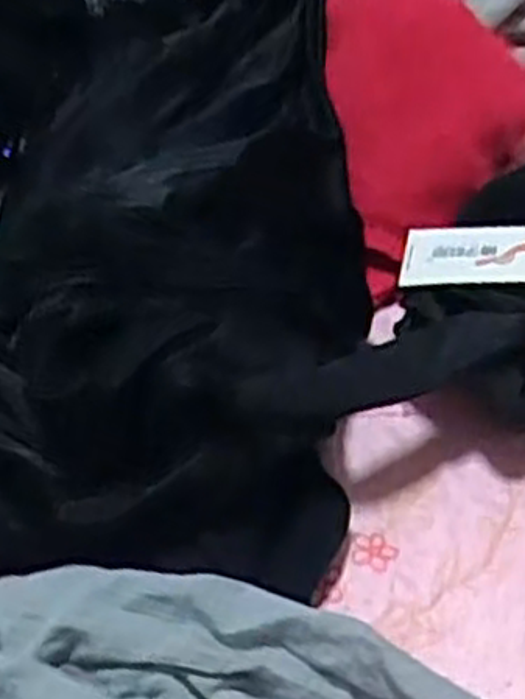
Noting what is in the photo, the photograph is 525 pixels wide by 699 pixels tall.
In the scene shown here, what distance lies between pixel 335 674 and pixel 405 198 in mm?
332

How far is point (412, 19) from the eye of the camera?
767 mm

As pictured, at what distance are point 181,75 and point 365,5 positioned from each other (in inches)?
5.43

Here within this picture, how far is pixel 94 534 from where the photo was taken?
582mm

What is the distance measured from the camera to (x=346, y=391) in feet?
1.964

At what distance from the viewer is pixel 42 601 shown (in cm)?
56.5

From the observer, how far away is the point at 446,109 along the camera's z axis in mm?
754

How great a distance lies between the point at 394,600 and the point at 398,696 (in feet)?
0.259

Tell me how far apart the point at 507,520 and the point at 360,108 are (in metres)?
0.300

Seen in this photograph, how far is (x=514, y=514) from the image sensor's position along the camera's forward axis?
2.026ft

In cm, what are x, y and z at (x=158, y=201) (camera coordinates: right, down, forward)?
(-5.8, -8.2, 63.1)

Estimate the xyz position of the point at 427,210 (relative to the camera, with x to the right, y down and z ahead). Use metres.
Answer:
(0.108, -0.090, 0.726)

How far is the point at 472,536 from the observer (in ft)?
1.998

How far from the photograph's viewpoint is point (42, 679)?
0.537 m

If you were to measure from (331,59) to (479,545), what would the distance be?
36.8cm

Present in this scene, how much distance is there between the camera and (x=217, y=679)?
0.538 meters

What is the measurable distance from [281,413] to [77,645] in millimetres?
156

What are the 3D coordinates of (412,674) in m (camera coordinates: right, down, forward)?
(0.071, 0.154, 0.518)
